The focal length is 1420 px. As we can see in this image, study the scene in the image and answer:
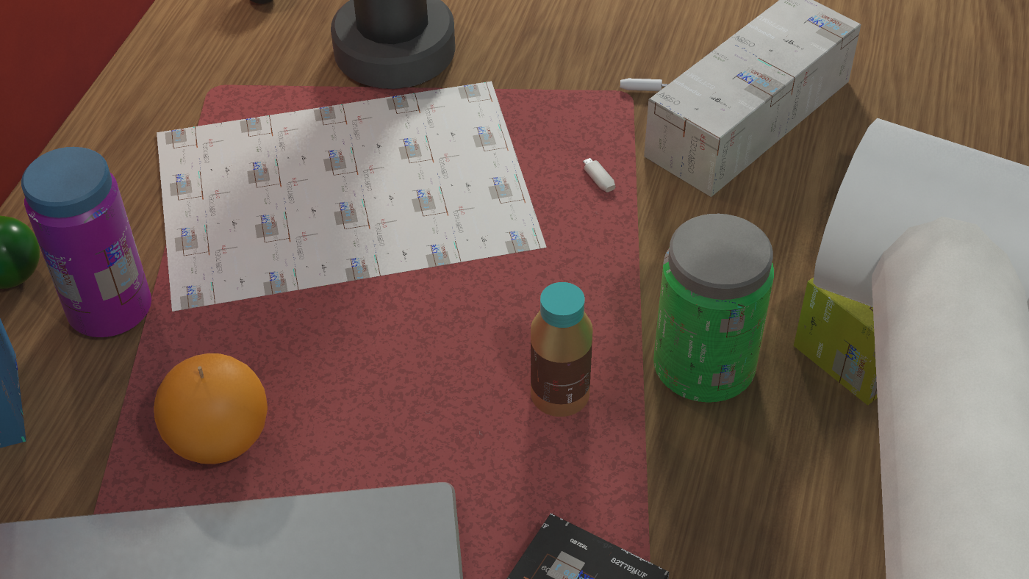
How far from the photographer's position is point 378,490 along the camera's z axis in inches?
38.09

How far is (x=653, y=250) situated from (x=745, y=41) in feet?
0.695

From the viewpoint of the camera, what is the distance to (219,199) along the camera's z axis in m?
1.173

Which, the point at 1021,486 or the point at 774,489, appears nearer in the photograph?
the point at 1021,486

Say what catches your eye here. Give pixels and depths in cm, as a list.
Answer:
- jar [713, 307]: 94.9 cm

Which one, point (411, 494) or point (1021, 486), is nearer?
point (1021, 486)

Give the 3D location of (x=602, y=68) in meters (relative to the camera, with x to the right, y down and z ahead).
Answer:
(0.080, -0.200, 1.284)

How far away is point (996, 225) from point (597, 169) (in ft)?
1.802

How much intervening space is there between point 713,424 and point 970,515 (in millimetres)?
487

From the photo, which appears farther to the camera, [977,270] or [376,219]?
[376,219]

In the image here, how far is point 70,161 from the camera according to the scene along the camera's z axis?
994 millimetres

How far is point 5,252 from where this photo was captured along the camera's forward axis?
107.4 cm

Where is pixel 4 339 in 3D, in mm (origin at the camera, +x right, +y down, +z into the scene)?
(-372, 36, 1032)

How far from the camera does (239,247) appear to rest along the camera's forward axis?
1136 millimetres

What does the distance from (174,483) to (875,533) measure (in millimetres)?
483

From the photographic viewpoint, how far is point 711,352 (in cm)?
98.3

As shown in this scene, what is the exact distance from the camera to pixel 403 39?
4.101 ft

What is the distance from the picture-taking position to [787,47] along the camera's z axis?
1.199m
